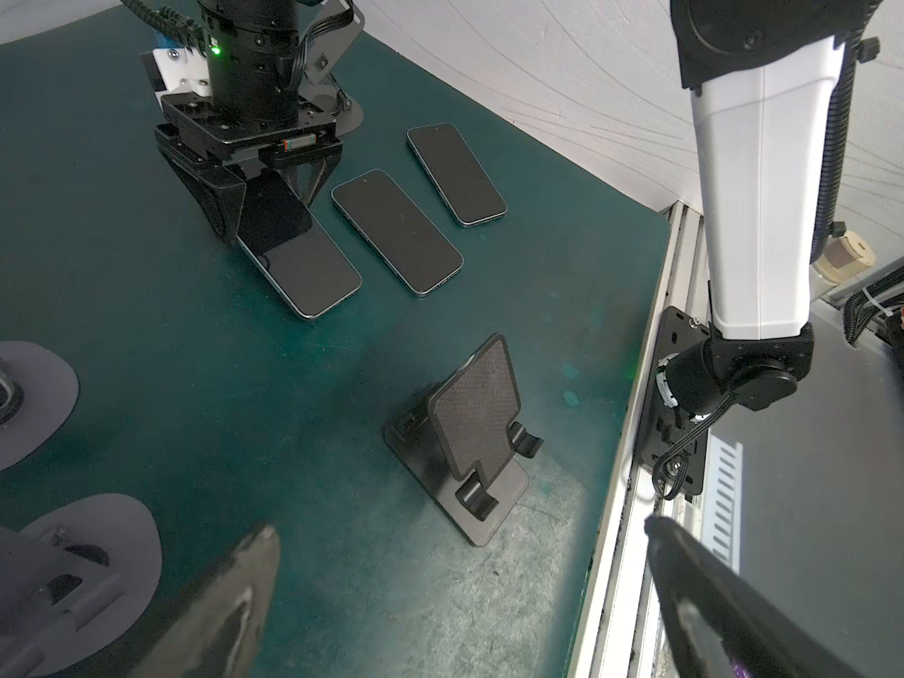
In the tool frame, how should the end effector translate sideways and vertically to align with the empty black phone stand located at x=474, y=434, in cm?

0.8 to the right / 7.4 down

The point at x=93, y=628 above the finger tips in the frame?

no

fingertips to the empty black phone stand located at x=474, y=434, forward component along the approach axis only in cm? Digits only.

12.0

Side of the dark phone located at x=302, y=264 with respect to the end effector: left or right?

left

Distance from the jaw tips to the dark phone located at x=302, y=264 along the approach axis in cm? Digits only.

27.4

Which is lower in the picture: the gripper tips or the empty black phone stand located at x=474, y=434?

the gripper tips

